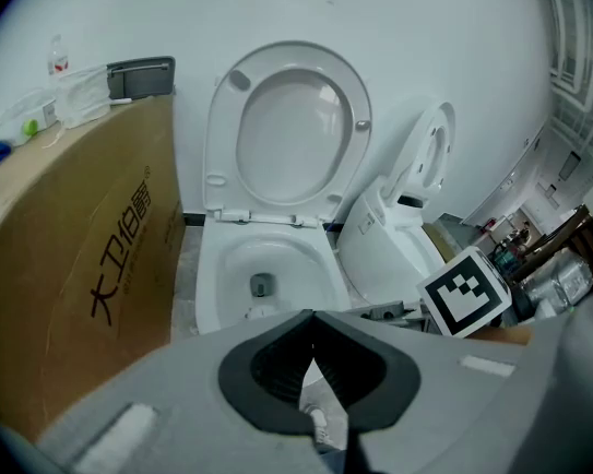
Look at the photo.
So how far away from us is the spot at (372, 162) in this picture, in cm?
I'd say 73.0 cm.
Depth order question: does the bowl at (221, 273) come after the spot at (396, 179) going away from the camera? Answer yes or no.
No.
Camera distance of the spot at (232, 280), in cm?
Roughly 45.2 cm.
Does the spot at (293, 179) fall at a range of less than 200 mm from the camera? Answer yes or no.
No.
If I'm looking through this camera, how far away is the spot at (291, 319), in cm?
Looks like 9.3 cm.
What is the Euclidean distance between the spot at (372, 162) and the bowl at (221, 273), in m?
Just about 0.809 m.
